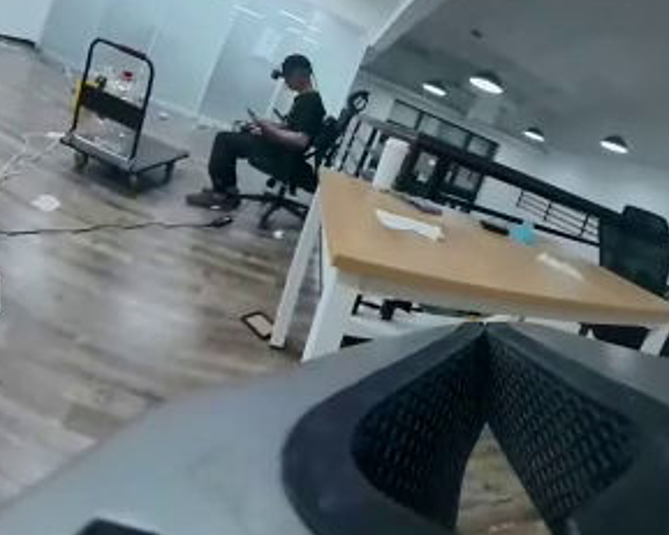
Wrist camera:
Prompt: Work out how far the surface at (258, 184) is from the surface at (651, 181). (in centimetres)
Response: 568.2

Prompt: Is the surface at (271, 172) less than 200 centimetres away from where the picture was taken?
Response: No.

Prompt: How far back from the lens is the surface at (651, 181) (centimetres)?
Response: 392.5

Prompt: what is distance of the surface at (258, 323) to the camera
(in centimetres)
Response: 167.2

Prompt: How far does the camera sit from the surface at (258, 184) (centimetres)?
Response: 324.5

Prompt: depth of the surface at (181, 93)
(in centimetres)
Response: 501.0

